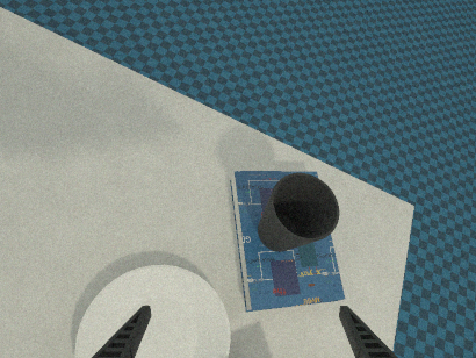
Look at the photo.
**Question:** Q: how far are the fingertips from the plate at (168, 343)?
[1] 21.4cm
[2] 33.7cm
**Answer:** [1] 21.4cm

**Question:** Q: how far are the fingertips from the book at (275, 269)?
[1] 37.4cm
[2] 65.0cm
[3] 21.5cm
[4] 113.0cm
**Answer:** [3] 21.5cm

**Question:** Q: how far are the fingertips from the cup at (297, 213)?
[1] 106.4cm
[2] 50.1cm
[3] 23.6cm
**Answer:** [3] 23.6cm

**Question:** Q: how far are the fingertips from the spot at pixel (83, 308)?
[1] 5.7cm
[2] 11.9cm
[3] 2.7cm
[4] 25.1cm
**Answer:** [4] 25.1cm

